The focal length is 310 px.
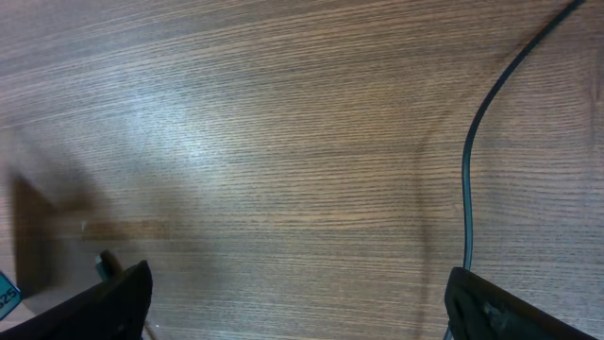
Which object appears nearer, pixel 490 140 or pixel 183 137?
pixel 490 140

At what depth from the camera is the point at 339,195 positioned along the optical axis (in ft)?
0.700

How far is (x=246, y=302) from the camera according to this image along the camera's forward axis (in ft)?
0.768

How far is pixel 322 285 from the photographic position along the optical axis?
220 millimetres

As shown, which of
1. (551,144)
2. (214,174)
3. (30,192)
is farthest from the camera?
(30,192)

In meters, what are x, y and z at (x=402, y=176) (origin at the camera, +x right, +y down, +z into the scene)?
(0.069, 0.005, 0.203)

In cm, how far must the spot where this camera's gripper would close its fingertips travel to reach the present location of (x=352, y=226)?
12.4

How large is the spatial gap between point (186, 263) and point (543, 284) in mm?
248

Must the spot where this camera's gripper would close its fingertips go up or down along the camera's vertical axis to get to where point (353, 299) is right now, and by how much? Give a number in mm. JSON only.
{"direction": "down", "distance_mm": 58}

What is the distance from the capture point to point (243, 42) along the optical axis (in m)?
0.221

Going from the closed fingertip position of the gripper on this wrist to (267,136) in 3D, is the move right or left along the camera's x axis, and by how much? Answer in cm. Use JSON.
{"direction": "left", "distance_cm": 2.3}

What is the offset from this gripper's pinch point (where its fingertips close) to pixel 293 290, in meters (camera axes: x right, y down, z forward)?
(-0.004, 0.055, 0.131)

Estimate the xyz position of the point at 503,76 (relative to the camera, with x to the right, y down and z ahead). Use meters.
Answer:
(0.126, -0.057, 0.186)

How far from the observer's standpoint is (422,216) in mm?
202

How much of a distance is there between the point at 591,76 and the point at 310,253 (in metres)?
0.204

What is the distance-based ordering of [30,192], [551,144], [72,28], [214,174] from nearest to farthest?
[551,144], [214,174], [72,28], [30,192]

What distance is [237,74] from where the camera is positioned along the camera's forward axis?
224 mm

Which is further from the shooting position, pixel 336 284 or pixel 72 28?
pixel 72 28

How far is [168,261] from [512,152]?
0.260m

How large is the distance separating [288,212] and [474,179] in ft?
0.411

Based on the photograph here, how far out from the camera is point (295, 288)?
0.225m

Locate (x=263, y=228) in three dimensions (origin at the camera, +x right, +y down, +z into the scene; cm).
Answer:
(-2.6, 4.4, 22.7)

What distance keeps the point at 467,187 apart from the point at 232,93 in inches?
6.84

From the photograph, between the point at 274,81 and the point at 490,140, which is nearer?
the point at 490,140

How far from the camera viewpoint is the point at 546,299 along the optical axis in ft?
0.622

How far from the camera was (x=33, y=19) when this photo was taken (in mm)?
261

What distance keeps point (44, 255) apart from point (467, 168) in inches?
14.02
